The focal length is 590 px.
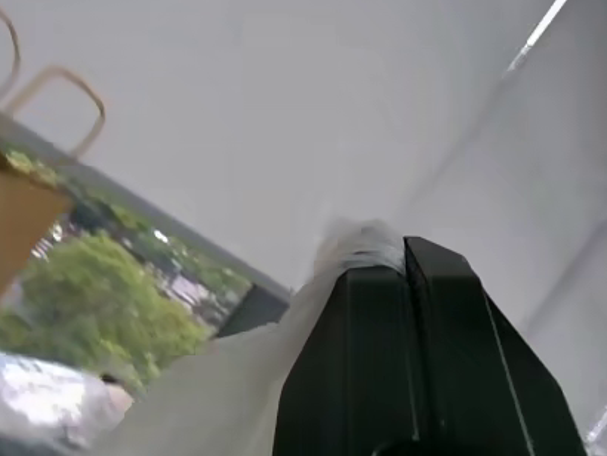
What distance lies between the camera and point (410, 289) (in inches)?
3.19

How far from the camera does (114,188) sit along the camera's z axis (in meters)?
0.821

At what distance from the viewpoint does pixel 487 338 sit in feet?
0.226

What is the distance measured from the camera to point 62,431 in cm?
61.7

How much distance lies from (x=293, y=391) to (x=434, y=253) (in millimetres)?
33

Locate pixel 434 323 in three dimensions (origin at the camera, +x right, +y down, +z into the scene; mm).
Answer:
(16, 12, 70)

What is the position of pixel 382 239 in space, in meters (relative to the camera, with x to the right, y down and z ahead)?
(0.014, 0.002, 0.100)

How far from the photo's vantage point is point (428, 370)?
6.5 centimetres

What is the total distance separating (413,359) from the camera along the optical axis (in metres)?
0.068

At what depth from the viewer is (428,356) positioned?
66mm

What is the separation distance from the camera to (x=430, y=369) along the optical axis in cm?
6.5

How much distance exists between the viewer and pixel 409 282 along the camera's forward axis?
8.4 centimetres

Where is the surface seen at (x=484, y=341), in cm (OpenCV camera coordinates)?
(2.2, 1.4, 6.9)
